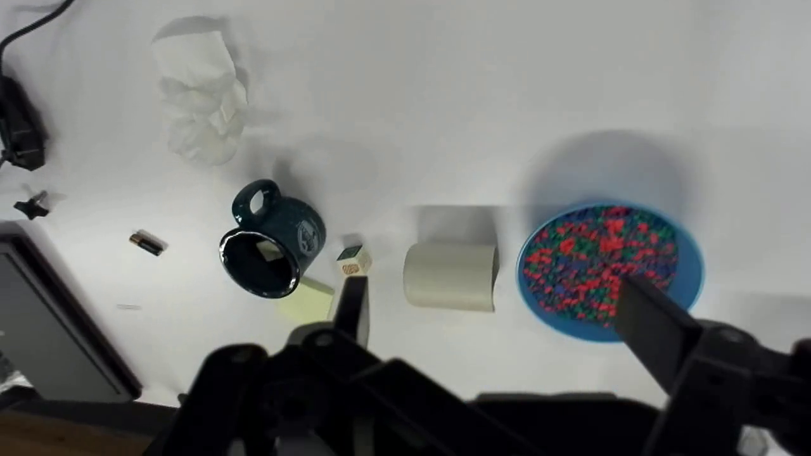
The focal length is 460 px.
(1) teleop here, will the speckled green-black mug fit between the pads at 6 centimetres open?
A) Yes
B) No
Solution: B
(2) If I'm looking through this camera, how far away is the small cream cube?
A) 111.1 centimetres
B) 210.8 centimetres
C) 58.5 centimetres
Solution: C
